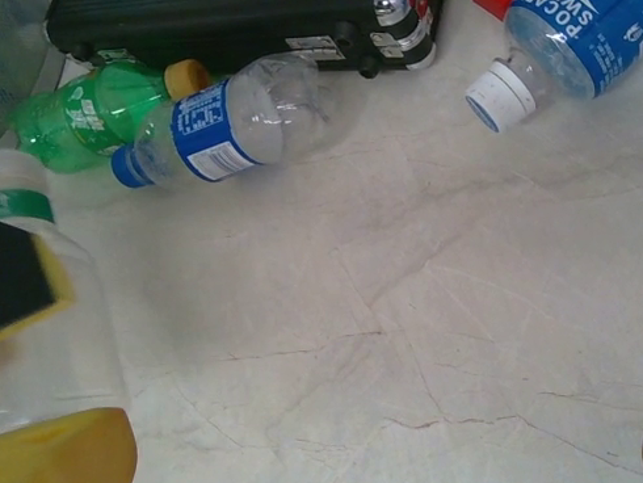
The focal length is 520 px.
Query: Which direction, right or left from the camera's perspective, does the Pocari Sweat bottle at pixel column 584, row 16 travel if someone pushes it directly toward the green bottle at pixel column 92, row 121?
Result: left
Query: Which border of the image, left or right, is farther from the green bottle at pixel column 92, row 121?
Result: right
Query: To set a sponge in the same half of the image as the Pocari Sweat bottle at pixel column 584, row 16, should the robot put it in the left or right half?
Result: right
